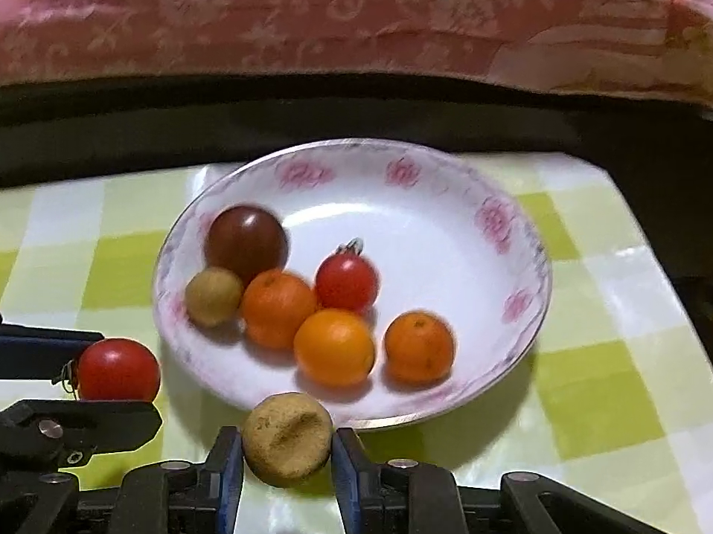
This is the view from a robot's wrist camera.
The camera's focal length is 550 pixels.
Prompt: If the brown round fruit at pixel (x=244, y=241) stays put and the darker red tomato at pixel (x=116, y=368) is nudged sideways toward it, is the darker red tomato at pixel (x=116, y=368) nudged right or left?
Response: right

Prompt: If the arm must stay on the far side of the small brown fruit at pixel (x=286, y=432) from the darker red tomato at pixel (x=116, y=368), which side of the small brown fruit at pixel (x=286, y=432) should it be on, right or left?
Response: right

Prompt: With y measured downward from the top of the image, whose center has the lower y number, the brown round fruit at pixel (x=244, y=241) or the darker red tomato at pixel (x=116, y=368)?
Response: the brown round fruit

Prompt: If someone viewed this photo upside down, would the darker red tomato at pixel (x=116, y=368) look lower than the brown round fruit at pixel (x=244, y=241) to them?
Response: no

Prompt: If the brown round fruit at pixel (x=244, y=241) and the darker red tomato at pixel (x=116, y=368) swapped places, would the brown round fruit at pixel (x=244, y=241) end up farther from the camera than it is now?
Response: no

